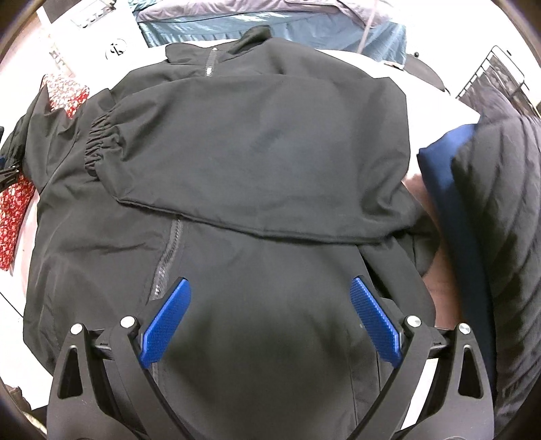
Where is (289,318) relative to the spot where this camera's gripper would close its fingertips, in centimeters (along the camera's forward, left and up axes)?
(3.6, -1.6, -4.8)

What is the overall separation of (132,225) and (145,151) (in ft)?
0.277

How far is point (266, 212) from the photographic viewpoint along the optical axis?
196 millimetres

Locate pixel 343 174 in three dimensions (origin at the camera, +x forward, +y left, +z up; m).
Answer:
(0.206, -0.078, 0.049)

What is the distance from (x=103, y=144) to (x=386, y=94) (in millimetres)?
359

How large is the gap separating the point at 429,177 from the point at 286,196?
15.5cm

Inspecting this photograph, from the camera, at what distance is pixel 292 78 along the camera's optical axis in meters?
0.224

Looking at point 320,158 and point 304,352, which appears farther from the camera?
point 320,158

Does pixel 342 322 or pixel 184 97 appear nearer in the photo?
pixel 342 322

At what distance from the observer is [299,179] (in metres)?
0.206

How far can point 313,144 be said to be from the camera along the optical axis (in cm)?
21.8

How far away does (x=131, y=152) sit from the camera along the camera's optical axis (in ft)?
0.641

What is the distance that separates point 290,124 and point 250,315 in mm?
206

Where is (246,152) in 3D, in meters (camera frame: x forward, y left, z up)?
(0.215, 0.025, 0.073)

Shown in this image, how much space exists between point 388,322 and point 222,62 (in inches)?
13.74

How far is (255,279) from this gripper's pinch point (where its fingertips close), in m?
0.052

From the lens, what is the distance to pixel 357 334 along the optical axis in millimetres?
156

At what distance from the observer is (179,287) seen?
97 mm

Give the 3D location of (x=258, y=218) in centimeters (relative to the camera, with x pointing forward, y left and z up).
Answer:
(19.4, 1.0, 0.1)

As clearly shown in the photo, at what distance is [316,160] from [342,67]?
6.56 inches

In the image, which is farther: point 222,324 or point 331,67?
point 331,67

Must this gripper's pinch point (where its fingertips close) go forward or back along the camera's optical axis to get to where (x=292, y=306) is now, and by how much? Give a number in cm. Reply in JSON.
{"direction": "forward", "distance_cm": 3.9}

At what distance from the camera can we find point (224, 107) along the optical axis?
0.704 feet

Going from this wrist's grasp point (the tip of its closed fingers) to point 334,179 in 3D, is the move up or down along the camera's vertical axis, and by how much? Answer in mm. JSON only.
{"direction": "up", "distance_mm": 79}

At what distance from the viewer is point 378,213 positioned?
6.77 inches
